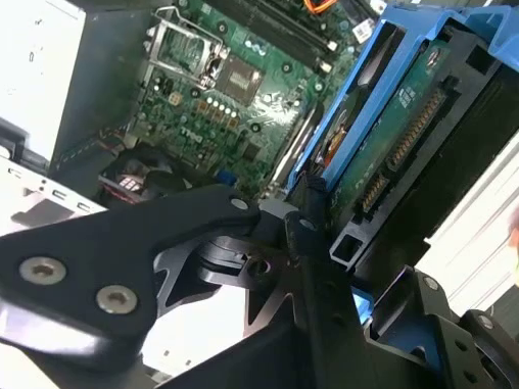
I'm wondering whether the processor chip at (239, 79) is less wide than 0.03 metres. Reply YES or NO.
=> NO
